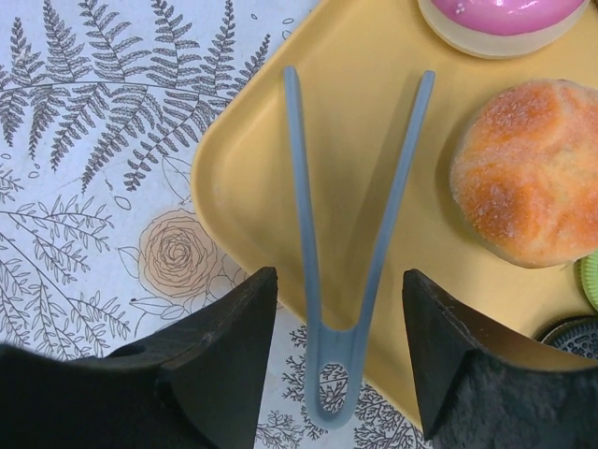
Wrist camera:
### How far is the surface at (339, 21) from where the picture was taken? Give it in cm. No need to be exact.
Roughly 17cm.

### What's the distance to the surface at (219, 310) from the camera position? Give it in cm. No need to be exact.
Its depth is about 10cm.

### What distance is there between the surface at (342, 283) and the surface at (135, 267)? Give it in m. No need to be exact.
roughly 0.09m

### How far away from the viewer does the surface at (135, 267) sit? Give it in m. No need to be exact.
It's about 0.19m away.

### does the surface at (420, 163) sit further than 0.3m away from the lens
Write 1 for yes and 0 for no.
0

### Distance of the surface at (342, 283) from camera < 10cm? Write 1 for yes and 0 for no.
0

